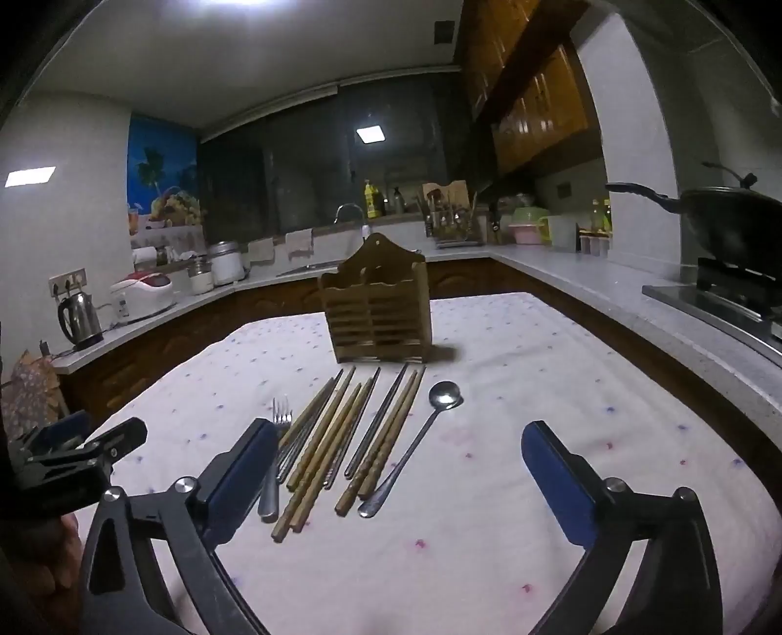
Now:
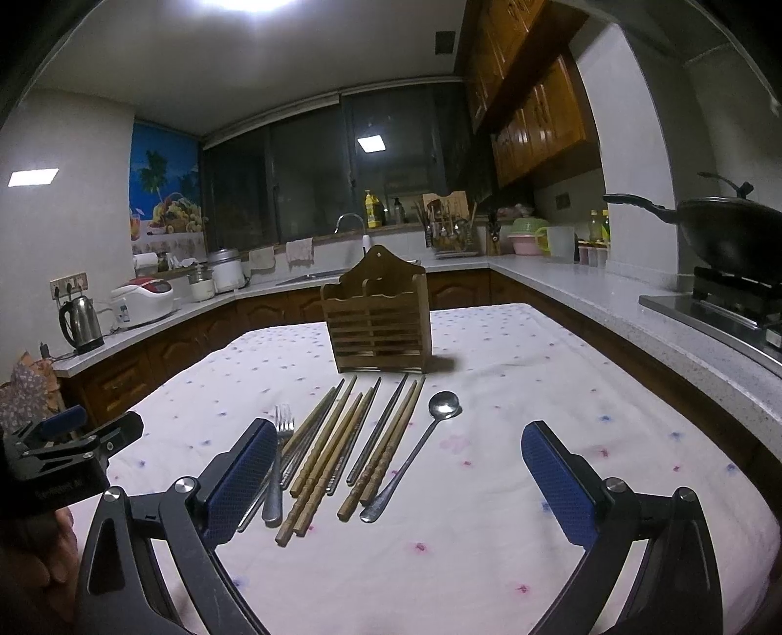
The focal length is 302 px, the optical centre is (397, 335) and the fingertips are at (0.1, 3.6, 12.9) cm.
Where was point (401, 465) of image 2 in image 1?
[401, 457]
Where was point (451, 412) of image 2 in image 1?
[452, 403]
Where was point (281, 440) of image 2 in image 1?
[279, 434]
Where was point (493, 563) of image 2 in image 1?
[496, 561]
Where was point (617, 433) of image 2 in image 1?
[622, 426]
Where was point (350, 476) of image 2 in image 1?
[348, 469]
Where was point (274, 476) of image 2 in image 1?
[271, 470]
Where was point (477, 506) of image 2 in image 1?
[479, 501]
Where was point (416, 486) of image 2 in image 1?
[416, 480]
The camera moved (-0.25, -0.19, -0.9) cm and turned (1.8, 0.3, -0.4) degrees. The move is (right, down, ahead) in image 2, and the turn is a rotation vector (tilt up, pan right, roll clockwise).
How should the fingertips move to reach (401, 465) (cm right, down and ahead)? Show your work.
In image 1: (401, 457)
Lens distortion: small
Without the rotation = (401, 457) rotated by (-1.8, -0.3, 0.4) degrees = (399, 468)
Disparity in y = 468 - 465 = 3 px, too small to triangulate
Estimated depth ≈ 24.7 cm
Right of the camera ≈ 0.4 cm
Down from the camera ≈ 11.4 cm
Offset = (right, down, depth) - fingertips = (0.4, 11.4, 24.7) - (0.1, 3.6, 12.9) = (0.3, 7.8, 11.8) cm
Between the fingers? no
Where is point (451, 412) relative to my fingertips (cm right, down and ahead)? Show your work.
In image 1: (452, 403)
Lens distortion: small
Without the rotation = (452, 403) rotated by (-1.8, -0.3, 0.4) degrees = (450, 413)
Disparity in x = 450 - 451 = -1 px, too small to triangulate
Estimated depth ≈ 31.4 cm
Right of the camera ≈ 5.9 cm
Down from the camera ≈ 8.3 cm
Offset = (right, down, depth) - fingertips = (5.9, 8.3, 31.4) - (0.1, 3.6, 12.9) = (5.8, 4.7, 18.5) cm
Between the fingers? no
